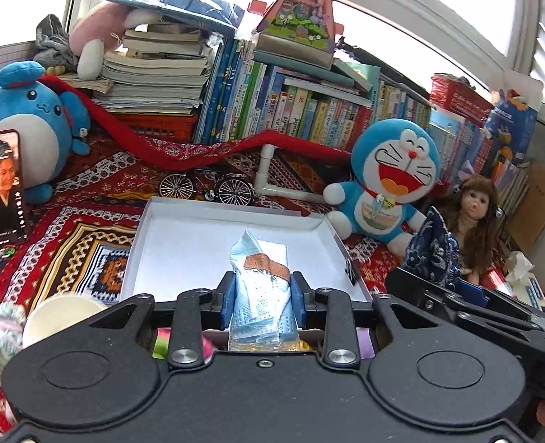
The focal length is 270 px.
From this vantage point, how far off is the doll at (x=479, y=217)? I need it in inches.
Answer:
around 17.9 in
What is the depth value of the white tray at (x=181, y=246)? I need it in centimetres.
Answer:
around 36.1 cm
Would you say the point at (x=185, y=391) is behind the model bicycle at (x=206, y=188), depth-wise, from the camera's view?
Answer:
no
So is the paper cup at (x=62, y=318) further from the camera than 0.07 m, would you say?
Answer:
yes
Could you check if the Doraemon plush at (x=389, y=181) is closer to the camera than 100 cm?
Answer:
yes
